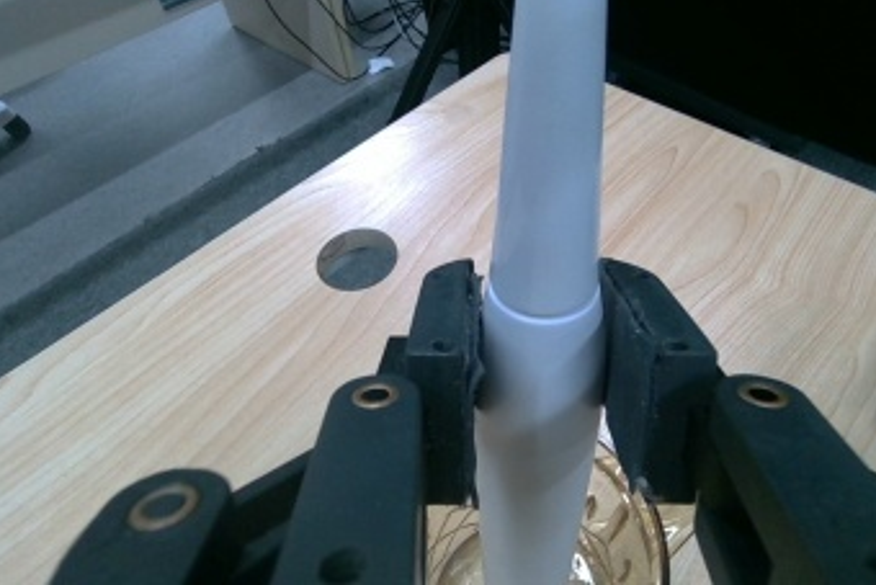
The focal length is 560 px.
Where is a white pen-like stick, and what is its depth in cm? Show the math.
Position in the image: (537, 418)
Edge pixels: (489, 272), (595, 277)
Size in the image = √((595 − 489)² + (277 − 272)²) = 106 px
Real size ≈ 1.7 cm
Depth = focal length × real size / size in the image = 560 × 1.7 / 106 = 9.0 cm
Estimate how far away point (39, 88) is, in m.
1.62
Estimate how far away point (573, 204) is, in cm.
8.2
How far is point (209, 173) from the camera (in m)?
1.34
